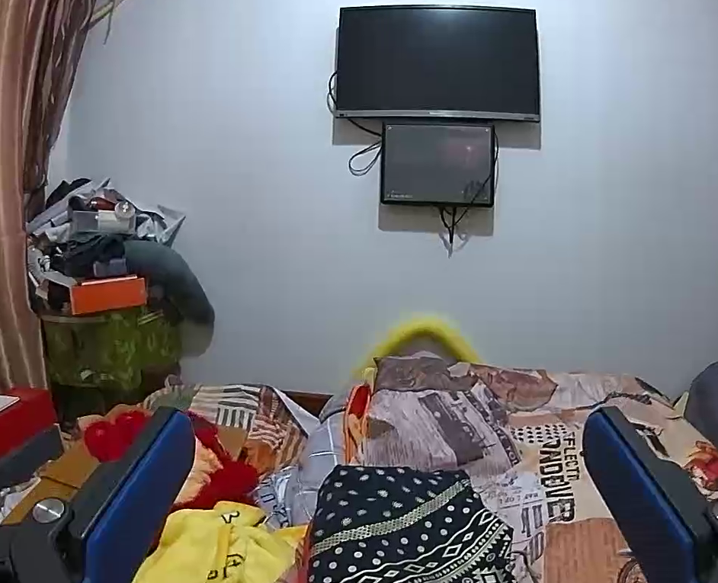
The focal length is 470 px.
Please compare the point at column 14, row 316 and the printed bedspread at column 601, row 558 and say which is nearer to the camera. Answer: The nearer one is the printed bedspread at column 601, row 558.
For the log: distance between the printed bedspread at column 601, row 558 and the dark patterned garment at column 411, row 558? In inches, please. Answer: ~9.6 inches
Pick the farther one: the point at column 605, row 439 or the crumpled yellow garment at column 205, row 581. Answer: The more distant is the crumpled yellow garment at column 205, row 581.
